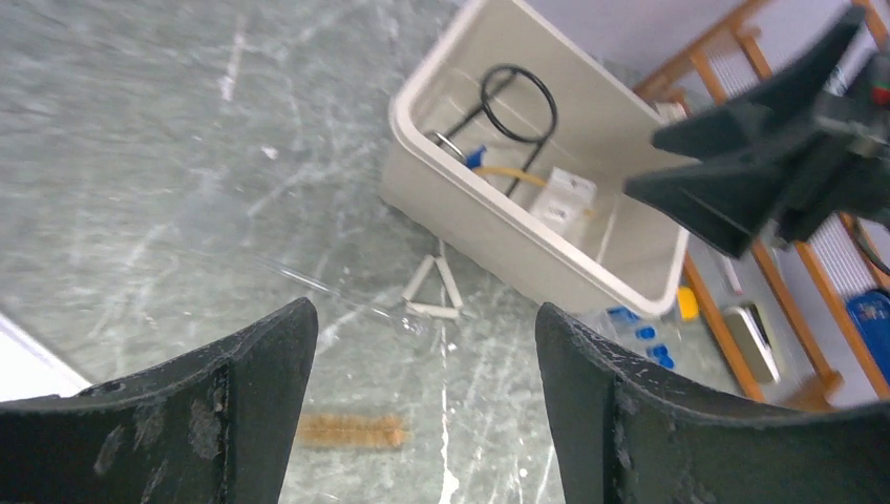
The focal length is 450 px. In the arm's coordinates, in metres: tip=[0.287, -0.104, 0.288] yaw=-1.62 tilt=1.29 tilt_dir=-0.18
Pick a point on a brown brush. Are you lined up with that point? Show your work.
Brown brush: pixel (325, 431)
Going straight down, the gripper lands at: (299, 381)
Gap right in the picture ≈ 0.024 m
Gap up in the picture ≈ -0.039 m
Picture right, in the arm's axes = (cos(yaw), sin(yaw)) = (cos(-1.62), sin(-1.62)) = (-0.049, -0.999)
Picture up, in the arm's axes = (-sin(yaw), cos(yaw)) = (0.999, -0.049)
Move = gap right × picture right + gap up × picture up = 0.024 × (-0.049, -0.999) + (-0.039) × (0.999, -0.049) = (-0.040, -0.022) m
Goal = tip + move = (0.287, -0.104) + (-0.040, -0.022) = (0.247, -0.126) m
Distance to move = √((-0.040)² + (-0.022)²) = 0.046 m
Lined up (within 0.02 m)? 0.046 ≥ 0.02, so no
